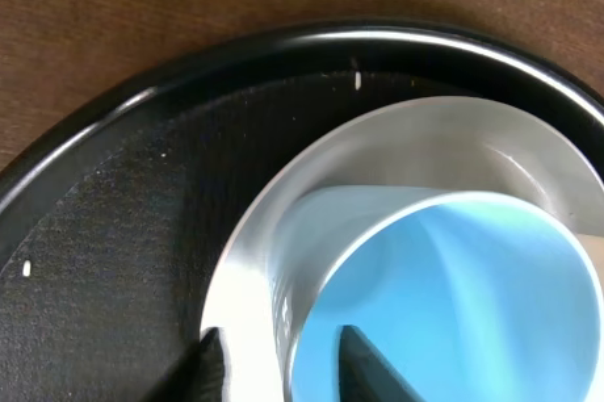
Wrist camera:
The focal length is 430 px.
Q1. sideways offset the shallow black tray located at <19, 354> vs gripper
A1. 0.098 m left

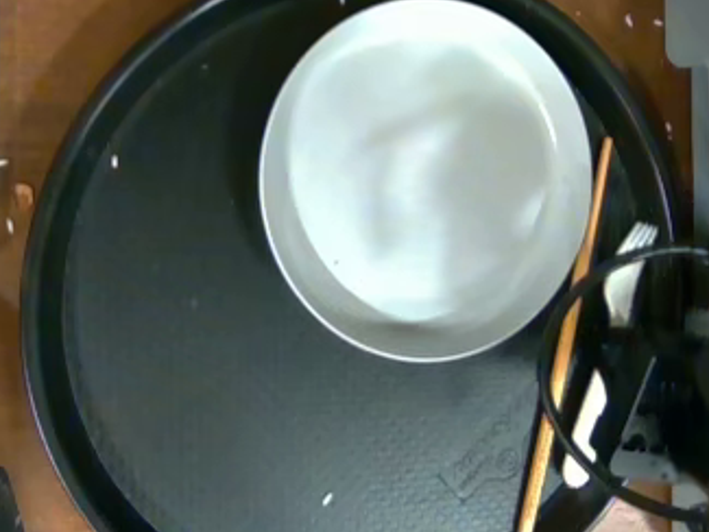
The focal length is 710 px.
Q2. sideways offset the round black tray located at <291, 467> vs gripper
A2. 0.040 m left

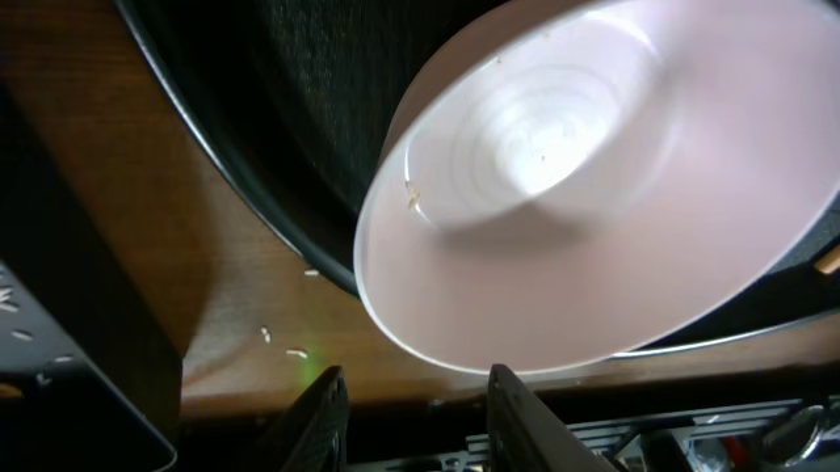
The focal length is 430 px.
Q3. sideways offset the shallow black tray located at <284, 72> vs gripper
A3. 0.035 m left

